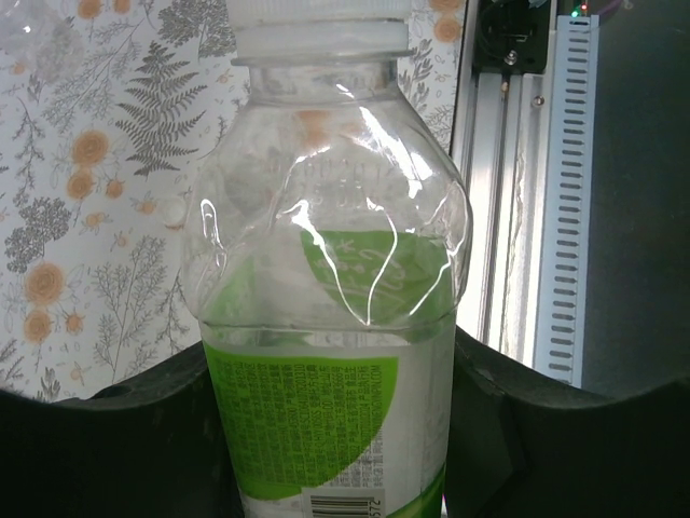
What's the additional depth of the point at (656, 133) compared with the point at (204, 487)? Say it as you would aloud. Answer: Thirty-two centimetres
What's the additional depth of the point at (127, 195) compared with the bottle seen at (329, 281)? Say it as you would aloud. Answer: Thirty-six centimetres
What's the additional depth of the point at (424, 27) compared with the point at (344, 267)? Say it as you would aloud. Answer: Thirty-seven centimetres
